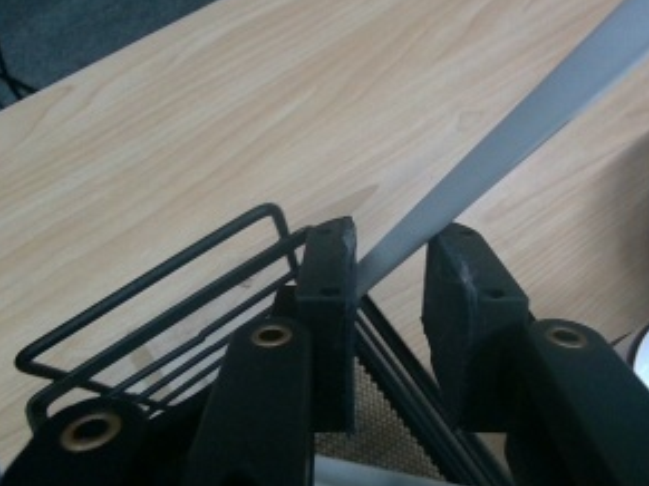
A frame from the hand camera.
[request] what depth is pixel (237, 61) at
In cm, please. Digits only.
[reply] 33.3
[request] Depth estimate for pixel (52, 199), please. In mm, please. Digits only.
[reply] 297
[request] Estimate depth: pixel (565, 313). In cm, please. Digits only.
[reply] 24.0
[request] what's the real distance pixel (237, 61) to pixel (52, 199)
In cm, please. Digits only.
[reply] 14.7
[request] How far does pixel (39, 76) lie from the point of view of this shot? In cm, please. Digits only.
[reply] 120.6
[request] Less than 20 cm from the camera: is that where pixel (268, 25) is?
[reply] no
